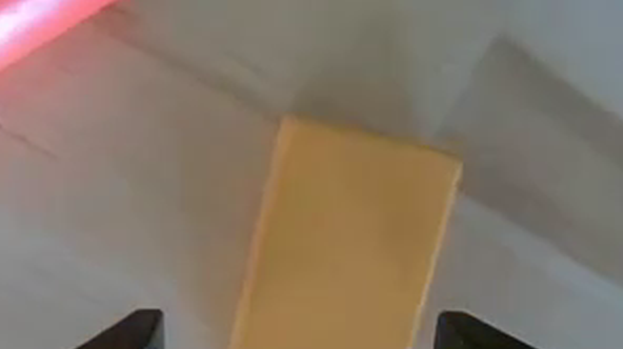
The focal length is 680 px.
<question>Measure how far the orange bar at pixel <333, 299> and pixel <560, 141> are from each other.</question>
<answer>~6.2 centimeters.</answer>
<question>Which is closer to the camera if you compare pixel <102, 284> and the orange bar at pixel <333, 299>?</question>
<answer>The orange bar at pixel <333, 299>.</answer>
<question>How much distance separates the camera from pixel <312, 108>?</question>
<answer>~14.2 centimeters.</answer>
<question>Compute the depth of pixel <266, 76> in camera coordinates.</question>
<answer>~14.1 centimeters.</answer>
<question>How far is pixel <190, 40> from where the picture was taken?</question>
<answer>~13.9 centimeters.</answer>
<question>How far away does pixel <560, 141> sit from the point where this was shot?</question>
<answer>~14.5 centimeters.</answer>
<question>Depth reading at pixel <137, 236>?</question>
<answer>~14.2 centimeters.</answer>
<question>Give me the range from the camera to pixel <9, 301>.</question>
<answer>~14.1 centimeters.</answer>
